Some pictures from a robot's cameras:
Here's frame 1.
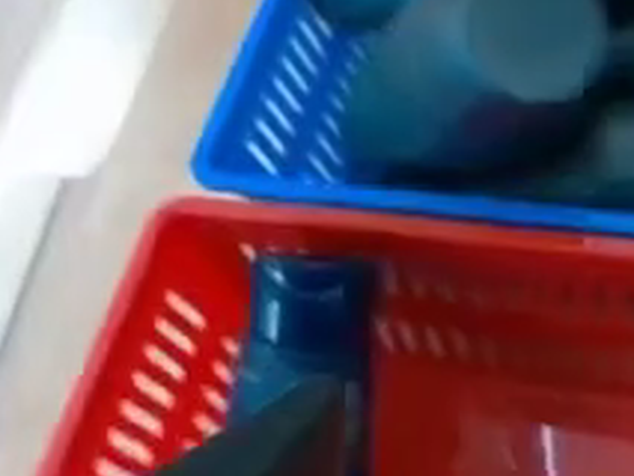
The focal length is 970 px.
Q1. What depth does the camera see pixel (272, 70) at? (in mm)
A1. 264 millimeters

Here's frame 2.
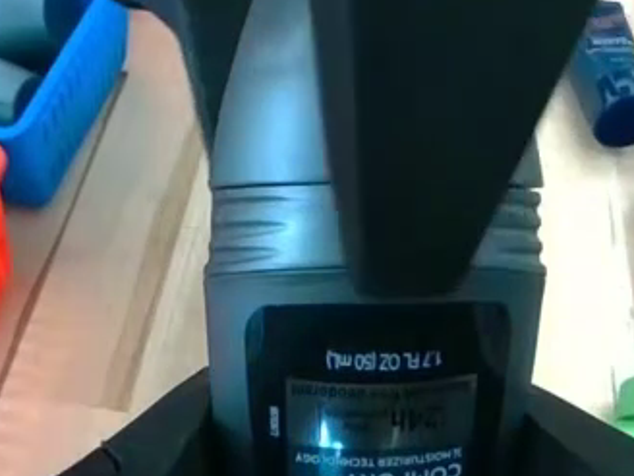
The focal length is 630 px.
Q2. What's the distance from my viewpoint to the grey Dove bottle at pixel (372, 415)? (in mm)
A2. 72 millimeters

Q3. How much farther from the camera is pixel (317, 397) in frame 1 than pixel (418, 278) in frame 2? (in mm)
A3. 37 millimeters

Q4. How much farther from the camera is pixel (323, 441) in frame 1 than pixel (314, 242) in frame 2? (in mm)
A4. 24 millimeters

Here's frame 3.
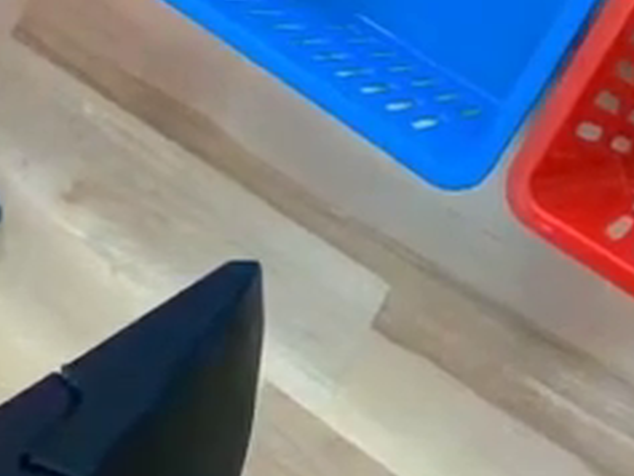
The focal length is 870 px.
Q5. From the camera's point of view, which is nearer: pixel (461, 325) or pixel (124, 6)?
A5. Pixel (461, 325)

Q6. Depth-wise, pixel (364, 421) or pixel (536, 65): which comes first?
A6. Pixel (536, 65)

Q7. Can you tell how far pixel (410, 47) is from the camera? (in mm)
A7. 224 millimeters

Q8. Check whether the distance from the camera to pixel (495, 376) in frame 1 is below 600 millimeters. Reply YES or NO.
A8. YES

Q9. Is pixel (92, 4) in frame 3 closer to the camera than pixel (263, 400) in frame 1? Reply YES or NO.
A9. NO

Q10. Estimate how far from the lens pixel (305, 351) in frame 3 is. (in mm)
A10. 248 millimeters

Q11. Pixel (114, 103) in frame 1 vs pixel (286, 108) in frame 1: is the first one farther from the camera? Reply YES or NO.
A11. YES

